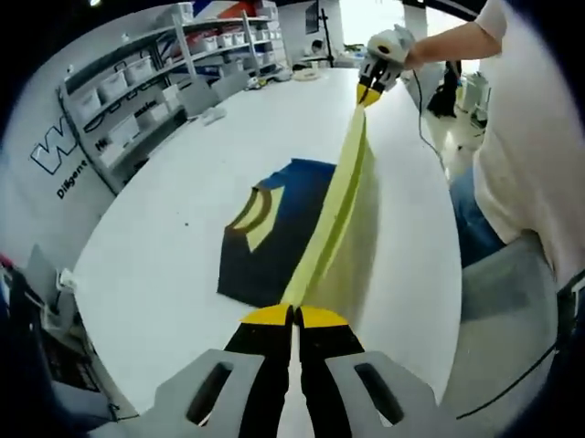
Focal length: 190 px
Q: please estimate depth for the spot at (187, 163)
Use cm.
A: Depth: 59.7 cm.
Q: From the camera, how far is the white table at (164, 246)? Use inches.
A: It's 14.9 in away.
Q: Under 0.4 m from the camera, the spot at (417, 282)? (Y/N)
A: Y.
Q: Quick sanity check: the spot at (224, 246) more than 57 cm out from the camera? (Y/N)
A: N.
